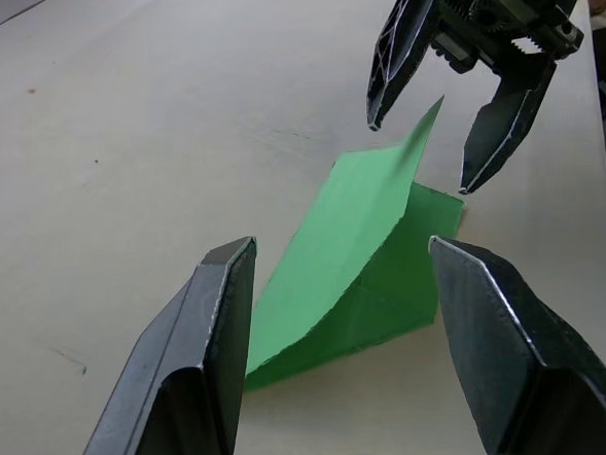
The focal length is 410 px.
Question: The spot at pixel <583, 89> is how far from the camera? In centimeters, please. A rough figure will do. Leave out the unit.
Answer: 27

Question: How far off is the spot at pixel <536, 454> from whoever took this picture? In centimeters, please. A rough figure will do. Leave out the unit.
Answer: 6

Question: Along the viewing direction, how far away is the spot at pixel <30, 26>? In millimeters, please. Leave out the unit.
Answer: 245

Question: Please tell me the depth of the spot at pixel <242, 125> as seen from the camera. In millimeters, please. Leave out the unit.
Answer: 223

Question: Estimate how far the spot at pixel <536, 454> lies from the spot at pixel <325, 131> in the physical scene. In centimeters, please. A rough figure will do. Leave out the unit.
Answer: 19

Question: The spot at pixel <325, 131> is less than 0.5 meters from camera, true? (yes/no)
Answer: Yes.

